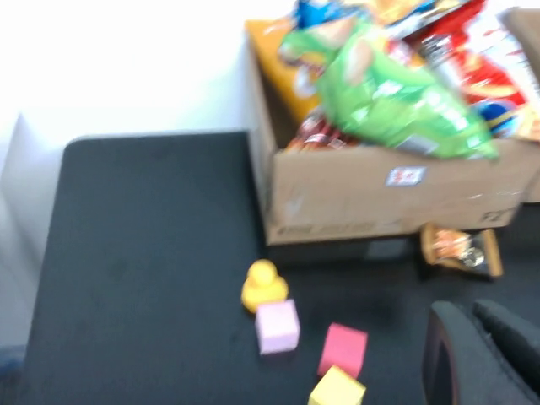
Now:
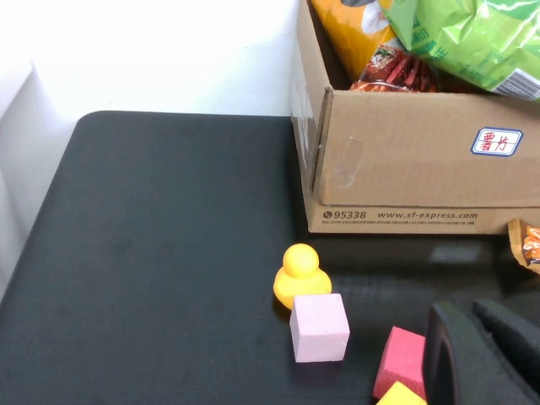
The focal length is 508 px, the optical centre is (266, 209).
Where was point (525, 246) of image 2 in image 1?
[433, 246]
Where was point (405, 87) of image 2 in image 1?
[334, 139]
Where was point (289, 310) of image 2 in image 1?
[254, 314]
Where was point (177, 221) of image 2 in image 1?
[162, 242]
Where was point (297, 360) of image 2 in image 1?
[262, 352]
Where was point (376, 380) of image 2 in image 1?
[319, 363]
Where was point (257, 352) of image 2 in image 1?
[233, 348]
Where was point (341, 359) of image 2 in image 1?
[294, 348]
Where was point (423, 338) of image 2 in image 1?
[351, 331]
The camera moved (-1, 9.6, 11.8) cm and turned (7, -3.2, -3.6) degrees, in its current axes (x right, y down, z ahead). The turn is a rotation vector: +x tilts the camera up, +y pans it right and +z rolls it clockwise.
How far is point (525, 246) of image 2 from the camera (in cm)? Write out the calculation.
Match in image 1: (433, 246)
Lens distortion: small
Without the rotation = (433, 246) rotated by (-7, 3.2, 3.6) degrees = (464, 322)
Disparity in y = 322 - 246 = 76 px
Pixels from centre = 322 - 209 = 113 px
Depth = (focal length * move down - pixels from centre * move ahead) / disparity = (508 * 9.6 - 113 * 11.8) / 76 = (4876.8 - 1333.4) / 76 = 3543.4 / 76 = 46.6 cm
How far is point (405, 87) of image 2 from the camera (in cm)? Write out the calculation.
Match in image 1: (334, 139)
Lens distortion: small
Without the rotation = (334, 139) rotated by (-7, 3.2, 3.6) degrees = (365, 206)
Disparity in y = 206 - 87 = 119 px
Pixels from centre = 206 - 209 = -3 px
Depth = (focal length * move down - pixels from centre * move ahead) / disparity = (508 * 9.6 - (-3) * 11.8) / 119 = (4876.8 - (-35.4)) / 119 = 4912.2 / 119 = 41.3 cm
